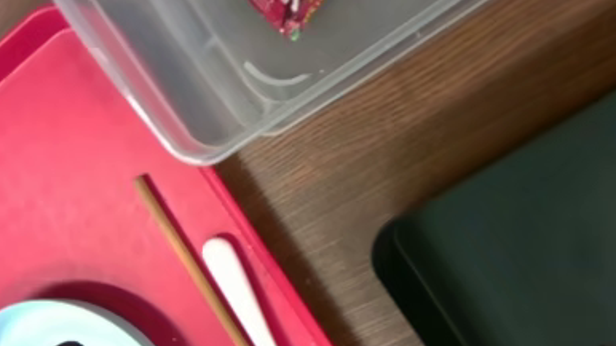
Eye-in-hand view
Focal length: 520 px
| lens-to-spot at [47, 53] distance | 0.349 m |
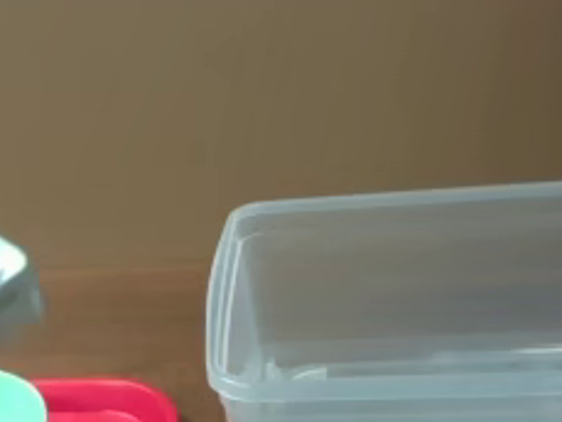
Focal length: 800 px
| lens-to-spot at [52, 15] distance | 0.555 m |
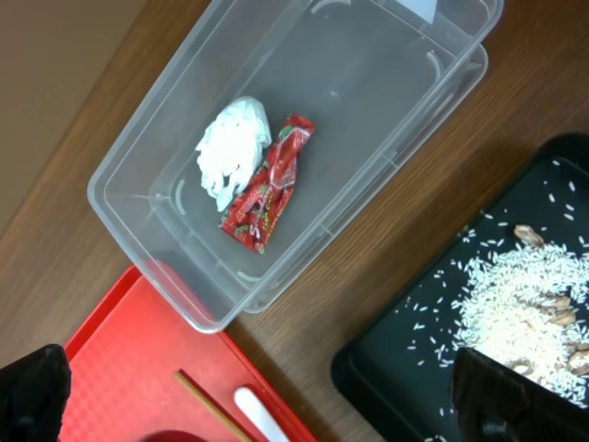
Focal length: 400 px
| lens-to-spot at [443, 65] distance | 0.355 m |
